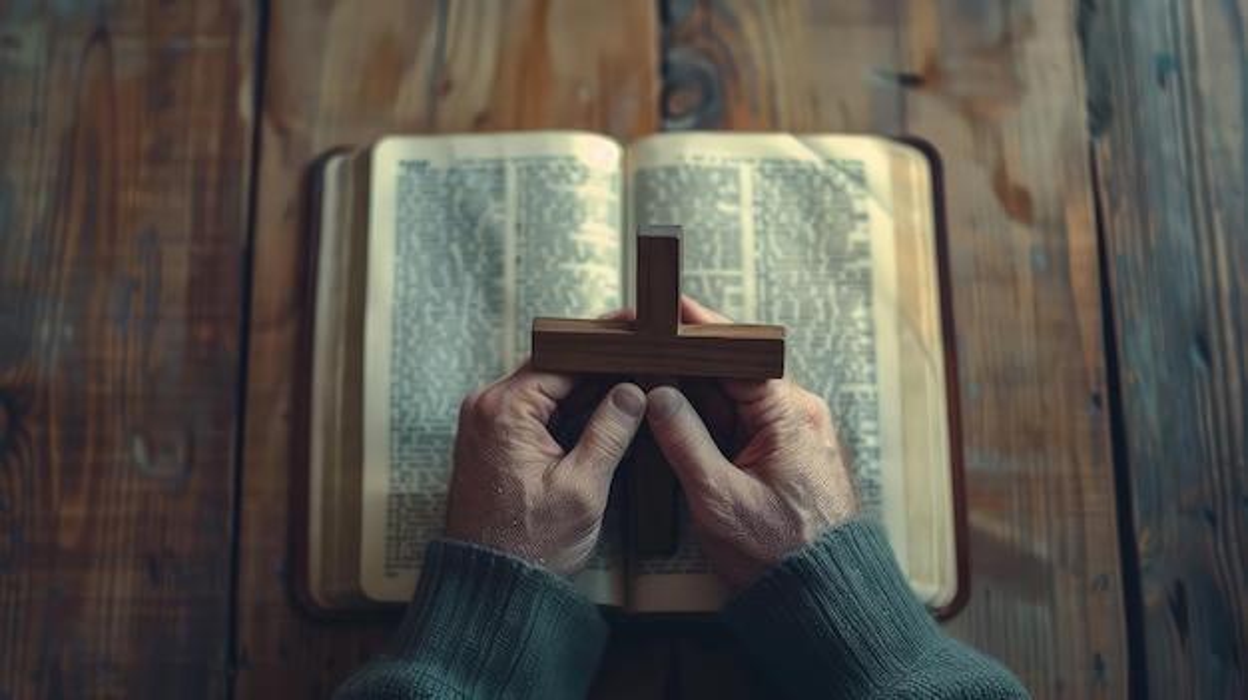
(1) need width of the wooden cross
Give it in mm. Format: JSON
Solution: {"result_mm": 109}
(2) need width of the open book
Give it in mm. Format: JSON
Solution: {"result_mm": 312}
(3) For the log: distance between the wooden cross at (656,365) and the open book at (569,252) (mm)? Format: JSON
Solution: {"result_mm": 121}
